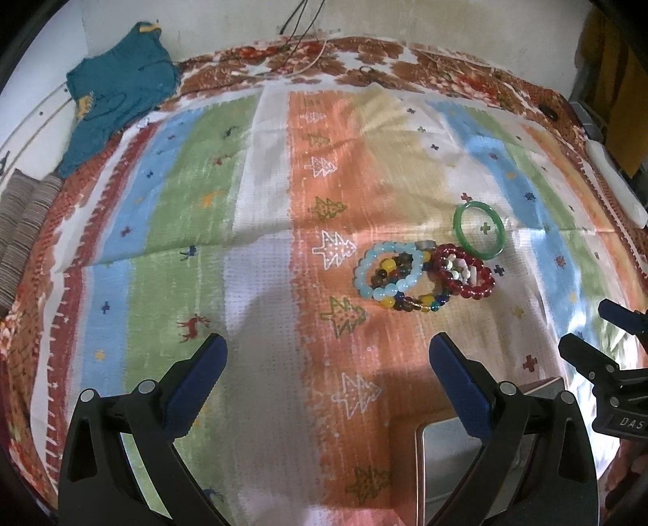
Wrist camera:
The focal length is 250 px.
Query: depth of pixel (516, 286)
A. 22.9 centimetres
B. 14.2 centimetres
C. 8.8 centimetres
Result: A
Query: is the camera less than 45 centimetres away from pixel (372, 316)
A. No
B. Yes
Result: B
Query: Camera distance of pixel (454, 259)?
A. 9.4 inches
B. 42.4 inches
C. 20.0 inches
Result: A
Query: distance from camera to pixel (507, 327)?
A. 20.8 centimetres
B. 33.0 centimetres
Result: A
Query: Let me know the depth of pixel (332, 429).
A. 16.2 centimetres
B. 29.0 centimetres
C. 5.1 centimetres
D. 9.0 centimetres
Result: A
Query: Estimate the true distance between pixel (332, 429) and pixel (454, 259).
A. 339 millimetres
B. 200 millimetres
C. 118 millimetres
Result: B
